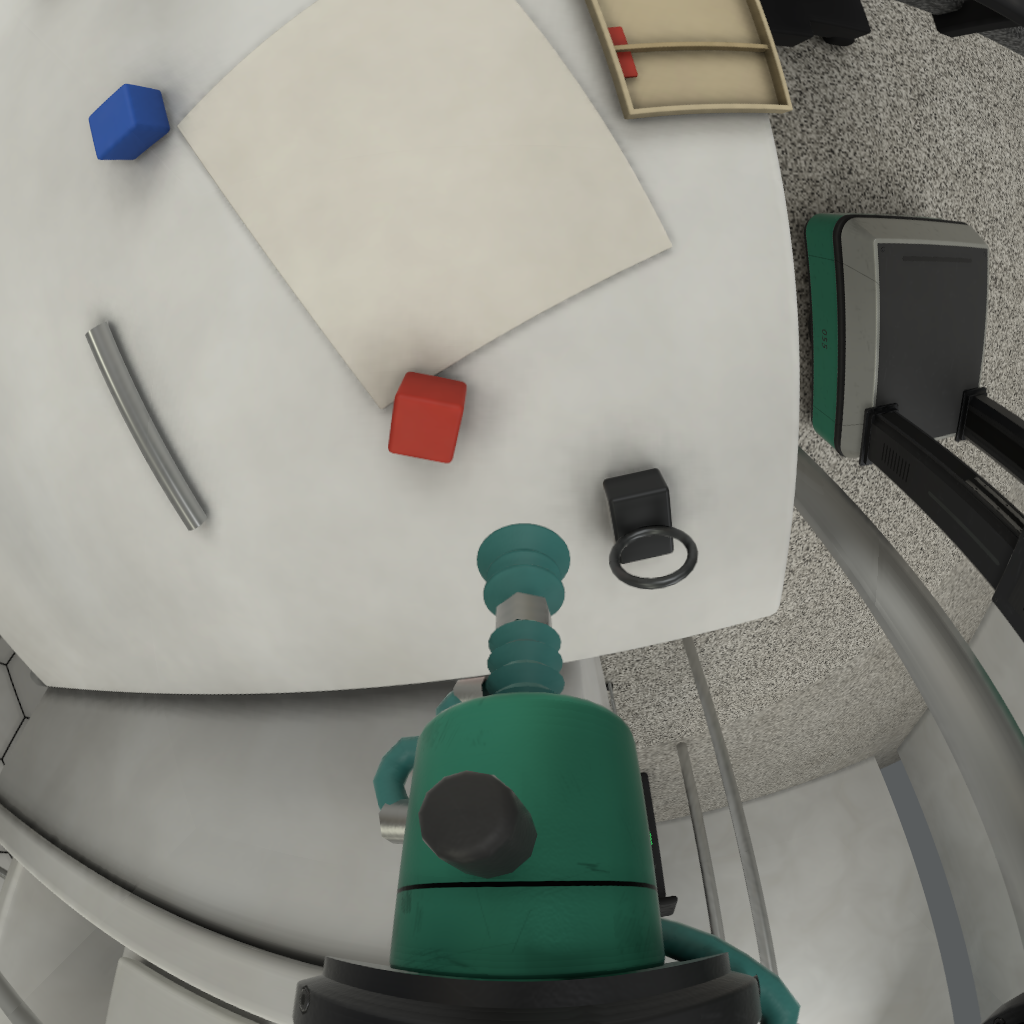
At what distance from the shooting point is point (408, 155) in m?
0.174

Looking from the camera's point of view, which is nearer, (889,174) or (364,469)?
(364,469)

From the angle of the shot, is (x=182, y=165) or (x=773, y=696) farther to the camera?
(x=773, y=696)

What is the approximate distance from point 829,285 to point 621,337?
0.882 meters

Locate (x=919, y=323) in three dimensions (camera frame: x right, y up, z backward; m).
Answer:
(0.850, 0.393, -0.656)

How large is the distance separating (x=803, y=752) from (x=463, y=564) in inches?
117.38

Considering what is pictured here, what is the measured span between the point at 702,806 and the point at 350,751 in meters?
3.032

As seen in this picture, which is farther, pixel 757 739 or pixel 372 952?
pixel 757 739

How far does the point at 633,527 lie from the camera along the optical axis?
0.873 feet

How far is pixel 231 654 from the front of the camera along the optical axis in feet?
1.280

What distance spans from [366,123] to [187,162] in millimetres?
110

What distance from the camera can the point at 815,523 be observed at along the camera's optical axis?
1.295ft

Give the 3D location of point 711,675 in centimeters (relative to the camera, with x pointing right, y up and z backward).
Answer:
(79.0, -64.8, -166.2)

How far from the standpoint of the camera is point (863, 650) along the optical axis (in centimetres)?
164.0

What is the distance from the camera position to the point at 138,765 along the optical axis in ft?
1.957

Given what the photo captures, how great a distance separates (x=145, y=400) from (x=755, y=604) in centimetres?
48.2

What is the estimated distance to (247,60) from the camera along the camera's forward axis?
0.433 feet

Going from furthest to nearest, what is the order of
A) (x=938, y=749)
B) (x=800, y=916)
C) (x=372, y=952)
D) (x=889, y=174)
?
(x=938, y=749)
(x=800, y=916)
(x=889, y=174)
(x=372, y=952)

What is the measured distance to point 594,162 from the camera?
176 mm

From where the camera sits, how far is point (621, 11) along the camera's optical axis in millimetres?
126

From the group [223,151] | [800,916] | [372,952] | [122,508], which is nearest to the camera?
[223,151]

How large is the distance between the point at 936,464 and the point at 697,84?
0.823 m

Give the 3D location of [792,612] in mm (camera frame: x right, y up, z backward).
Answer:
(1023, -367, -1470)
